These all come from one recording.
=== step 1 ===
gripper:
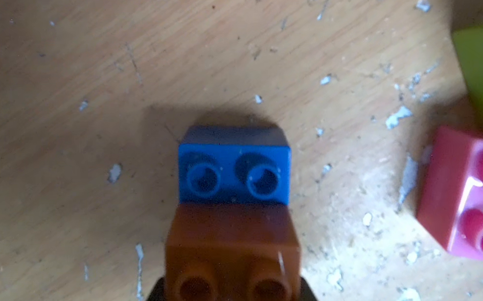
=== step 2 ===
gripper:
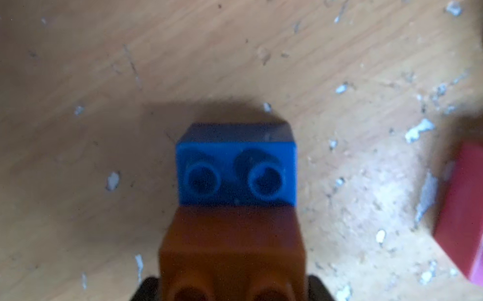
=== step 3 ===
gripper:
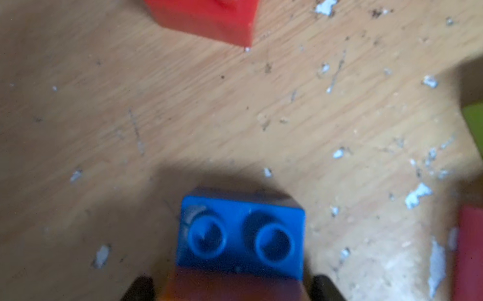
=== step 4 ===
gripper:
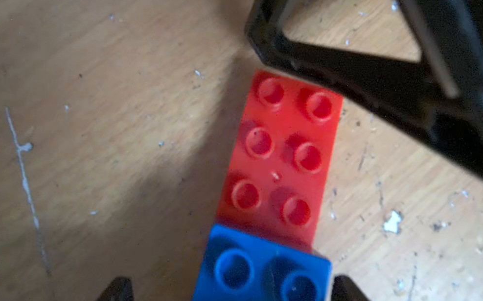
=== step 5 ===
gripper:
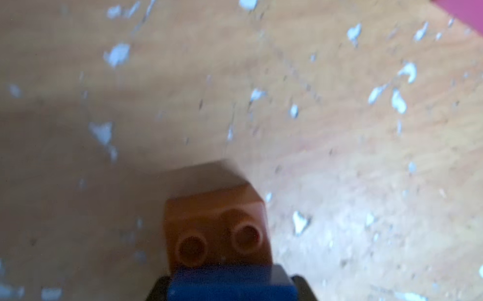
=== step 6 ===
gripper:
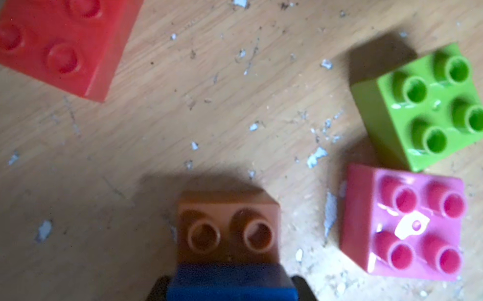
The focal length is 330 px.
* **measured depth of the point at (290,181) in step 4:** 11 centimeters
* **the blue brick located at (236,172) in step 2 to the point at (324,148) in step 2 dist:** 3 centimeters
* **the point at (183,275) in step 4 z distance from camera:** 12 centimeters
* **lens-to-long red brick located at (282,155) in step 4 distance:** 11 centimeters
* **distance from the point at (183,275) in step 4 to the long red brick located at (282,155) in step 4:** 5 centimeters
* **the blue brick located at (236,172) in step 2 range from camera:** 9 centimeters
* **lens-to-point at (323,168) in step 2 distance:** 10 centimeters
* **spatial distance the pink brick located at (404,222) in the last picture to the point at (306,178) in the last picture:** 3 centimeters
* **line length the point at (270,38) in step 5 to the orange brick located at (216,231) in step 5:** 6 centimeters
